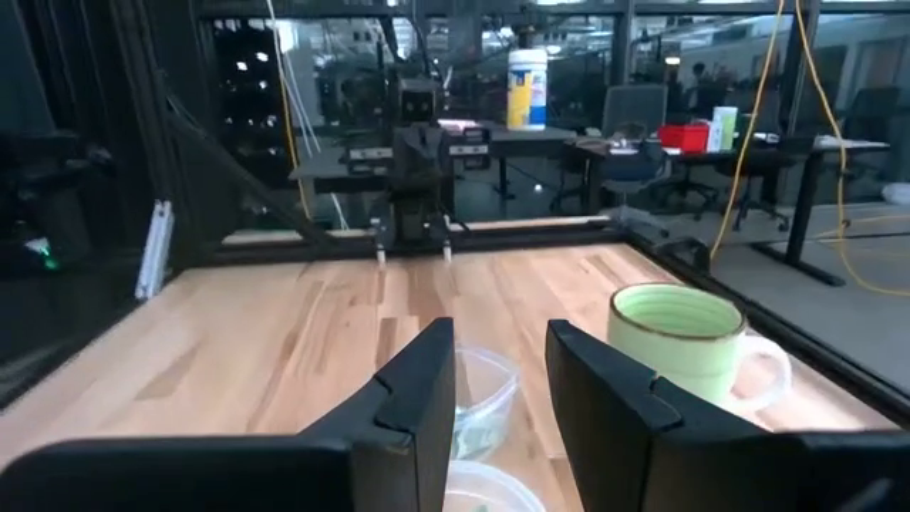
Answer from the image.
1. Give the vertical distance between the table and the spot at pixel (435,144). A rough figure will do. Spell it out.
one hundred ninety-one millimetres
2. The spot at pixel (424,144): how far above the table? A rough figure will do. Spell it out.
one hundred ninety-one millimetres
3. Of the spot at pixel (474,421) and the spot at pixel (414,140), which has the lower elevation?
the spot at pixel (474,421)
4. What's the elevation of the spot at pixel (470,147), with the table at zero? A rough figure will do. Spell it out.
one hundred eighty millimetres
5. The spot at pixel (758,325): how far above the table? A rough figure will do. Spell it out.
zero millimetres
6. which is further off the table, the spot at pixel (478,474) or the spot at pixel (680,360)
the spot at pixel (680,360)
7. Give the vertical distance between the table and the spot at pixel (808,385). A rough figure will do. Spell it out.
zero millimetres
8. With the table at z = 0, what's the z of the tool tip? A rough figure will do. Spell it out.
one hundred ninety-seven millimetres
